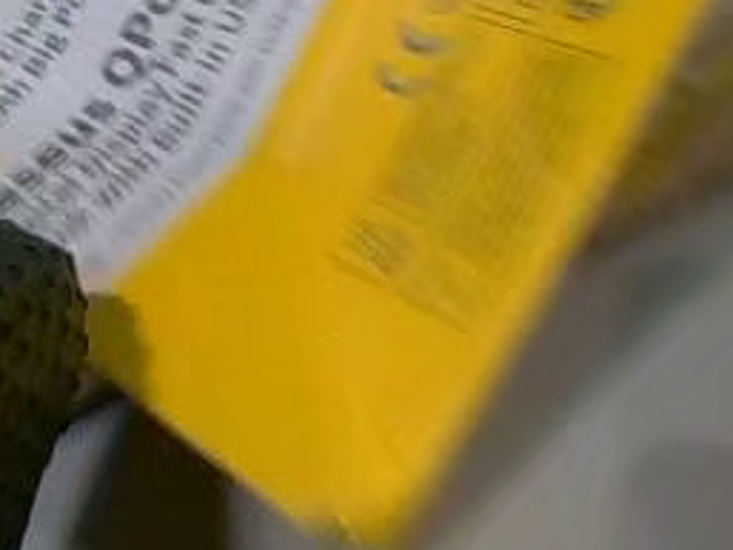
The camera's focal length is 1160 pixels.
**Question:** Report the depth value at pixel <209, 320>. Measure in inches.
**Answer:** I'd say 4.4in.

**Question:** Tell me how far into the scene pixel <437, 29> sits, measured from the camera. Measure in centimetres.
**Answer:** 11.1cm.

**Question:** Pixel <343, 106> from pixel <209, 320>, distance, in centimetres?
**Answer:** Straight line: 2.5cm.

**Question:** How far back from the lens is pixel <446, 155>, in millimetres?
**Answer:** 107mm from the camera.

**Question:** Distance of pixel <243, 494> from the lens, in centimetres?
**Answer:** 10.4cm, roughly.

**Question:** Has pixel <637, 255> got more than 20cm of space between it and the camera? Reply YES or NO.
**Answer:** NO

